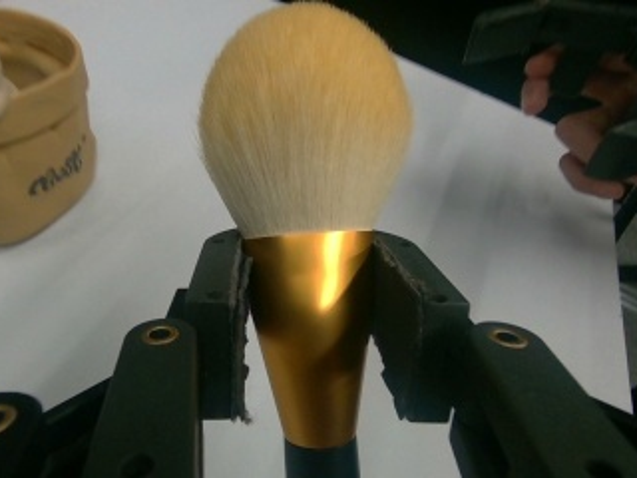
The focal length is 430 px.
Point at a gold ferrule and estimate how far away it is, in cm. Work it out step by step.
Location: (311, 283)
Endpoints: (259, 339), (367, 339)
Apparent size = 367 - 259 = 108 px
Real size ≈ 2.2 cm
Distance = focal length · real size / apparent size = 430 · 2.2 / 108 = 8.8 cm
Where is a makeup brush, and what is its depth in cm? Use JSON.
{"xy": [305, 122], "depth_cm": 7.5}
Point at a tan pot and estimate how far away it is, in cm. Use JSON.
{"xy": [0, 174], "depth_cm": 17.8}
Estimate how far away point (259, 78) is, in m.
0.076
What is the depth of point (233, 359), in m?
0.071
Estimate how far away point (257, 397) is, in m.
0.194
